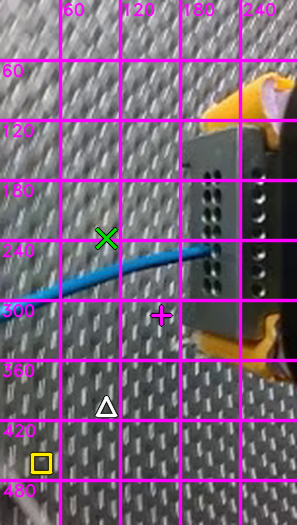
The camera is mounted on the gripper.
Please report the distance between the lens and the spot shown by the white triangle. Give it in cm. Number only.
40.6
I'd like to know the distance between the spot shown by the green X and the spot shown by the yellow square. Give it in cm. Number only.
15.3
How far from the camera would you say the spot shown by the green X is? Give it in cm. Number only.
40.1
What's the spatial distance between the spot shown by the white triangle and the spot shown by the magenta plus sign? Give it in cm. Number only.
7.4
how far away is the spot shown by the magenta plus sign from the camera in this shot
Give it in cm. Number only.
42.4
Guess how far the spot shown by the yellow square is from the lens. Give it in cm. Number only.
38.6
